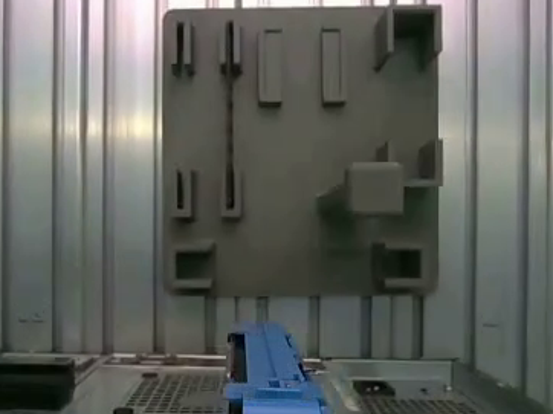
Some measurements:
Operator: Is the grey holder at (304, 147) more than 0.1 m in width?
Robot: yes
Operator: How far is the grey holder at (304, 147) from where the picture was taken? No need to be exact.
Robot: roughly 46 cm
